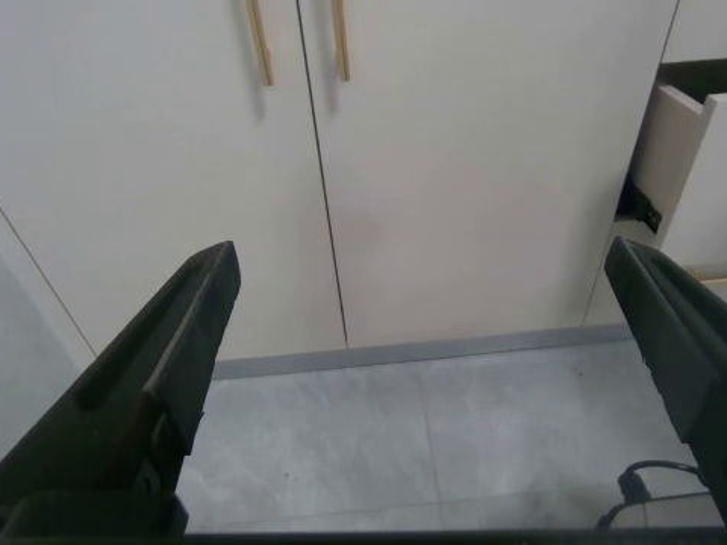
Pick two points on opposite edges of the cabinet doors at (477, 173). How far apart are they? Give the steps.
True span ≈ 41.0 cm
Edges: (327, 173), (624, 173)
Span in the image = 624 − 327 = 297 px
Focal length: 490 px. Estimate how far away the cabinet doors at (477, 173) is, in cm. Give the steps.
Depth = focal length × true span ÷ span in the image = 490 × 41.0 ÷ 297 = 67.6 cm
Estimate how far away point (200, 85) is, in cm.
54.3
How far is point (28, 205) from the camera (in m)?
0.606
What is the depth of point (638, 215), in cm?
70.3
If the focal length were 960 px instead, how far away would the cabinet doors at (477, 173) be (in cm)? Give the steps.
Depth = focal length × true span ÷ span in the image = 960 × 41.0 ÷ 297 = 132.5 cm
